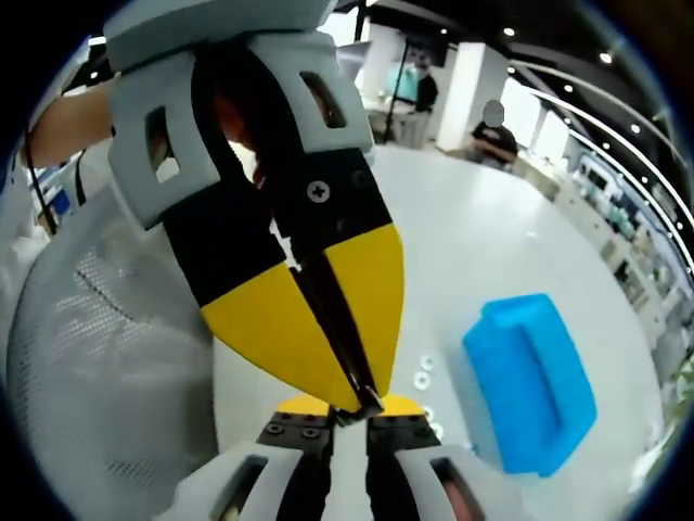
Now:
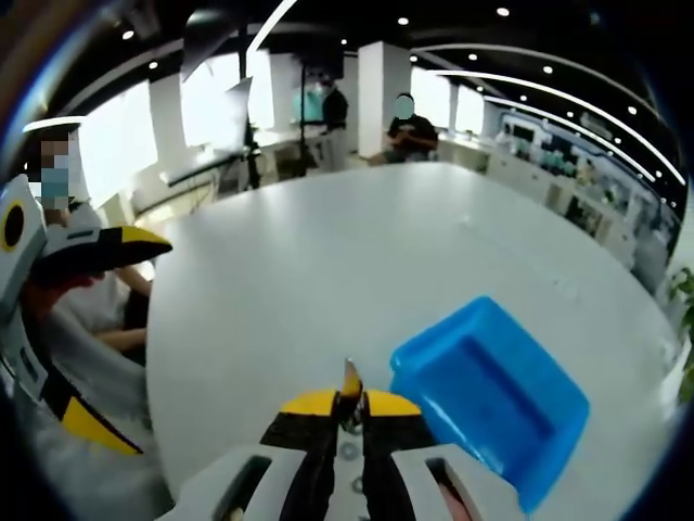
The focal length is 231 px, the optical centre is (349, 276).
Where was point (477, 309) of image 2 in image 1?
[537, 302]
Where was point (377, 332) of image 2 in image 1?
[456, 294]
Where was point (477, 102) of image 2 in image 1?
[562, 133]
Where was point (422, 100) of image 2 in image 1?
[510, 112]
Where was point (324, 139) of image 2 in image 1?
[410, 119]
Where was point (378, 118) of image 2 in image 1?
[464, 116]
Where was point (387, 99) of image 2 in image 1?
[477, 100]
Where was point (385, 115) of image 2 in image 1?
[472, 115]
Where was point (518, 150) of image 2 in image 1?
[588, 194]
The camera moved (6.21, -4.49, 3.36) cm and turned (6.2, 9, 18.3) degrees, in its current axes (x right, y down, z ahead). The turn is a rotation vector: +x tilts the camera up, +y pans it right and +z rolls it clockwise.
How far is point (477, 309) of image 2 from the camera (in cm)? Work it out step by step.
Match in image 1: (537, 302)
Lens distortion: too large to triangulate
Depth by eye ~ 19.8 cm
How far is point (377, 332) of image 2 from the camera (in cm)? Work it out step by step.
Match in image 1: (456, 294)
Lens distortion: too large to triangulate
Depth by eye ~ 23.7 cm
